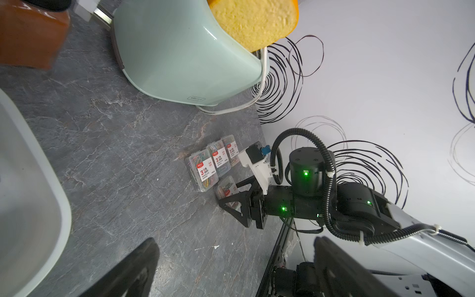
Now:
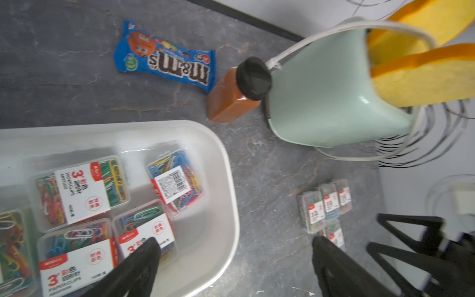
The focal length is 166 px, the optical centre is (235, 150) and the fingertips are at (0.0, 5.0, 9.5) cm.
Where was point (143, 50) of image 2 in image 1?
out of view
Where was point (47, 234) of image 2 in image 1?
out of view
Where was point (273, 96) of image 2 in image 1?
[121, 37]
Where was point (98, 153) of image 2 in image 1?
out of view
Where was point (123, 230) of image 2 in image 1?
out of view
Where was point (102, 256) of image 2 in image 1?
out of view
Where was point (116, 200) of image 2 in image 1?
out of view
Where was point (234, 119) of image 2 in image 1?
[51, 63]
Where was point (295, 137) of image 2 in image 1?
[165, 94]
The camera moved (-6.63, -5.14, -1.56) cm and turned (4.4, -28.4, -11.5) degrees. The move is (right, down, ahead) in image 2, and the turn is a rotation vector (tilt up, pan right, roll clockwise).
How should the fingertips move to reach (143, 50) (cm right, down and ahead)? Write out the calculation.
Same point in image 1: out of view, so can't triangulate
Depth ≈ 20.8 cm
Right of the camera ≈ -11.6 cm
Down from the camera ≈ -11.7 cm
From the fingertips = (right, down, depth) − fingertips = (-11.6, -11.7, 20.8) − (0.0, 5.0, 9.5) = (-11.6, -16.7, 11.3) cm
If I closed now, would that point be between the fingertips? no
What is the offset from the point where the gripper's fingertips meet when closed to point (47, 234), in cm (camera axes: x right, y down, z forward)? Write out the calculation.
Same point in image 1: out of view, so can't triangulate
Depth ≈ 14.6 cm
Right of the camera ≈ -16.7 cm
Down from the camera ≈ 6.9 cm
From the fingertips = (right, down, depth) − fingertips = (-16.7, 6.9, 14.6) − (0.0, 5.0, 9.5) = (-16.7, 1.9, 5.1) cm
If I closed now, would that point be between the fingertips? no
